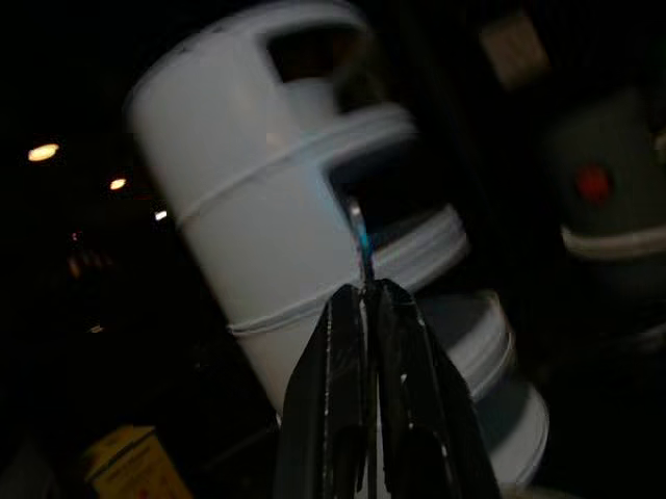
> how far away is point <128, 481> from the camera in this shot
The camera is 39.6 cm from point <128, 481>.
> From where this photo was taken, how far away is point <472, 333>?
The camera is 37.9 cm from point <472, 333>.
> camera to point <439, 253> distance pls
It's 34.0 cm away.
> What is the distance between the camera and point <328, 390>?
Estimated at 7.1 cm.
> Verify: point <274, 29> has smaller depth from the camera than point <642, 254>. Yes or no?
Yes
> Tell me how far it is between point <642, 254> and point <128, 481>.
~60.4 cm
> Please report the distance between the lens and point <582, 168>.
The camera is 50.4 cm from point <582, 168>.
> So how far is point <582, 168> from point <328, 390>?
Around 53.6 cm, point to point.
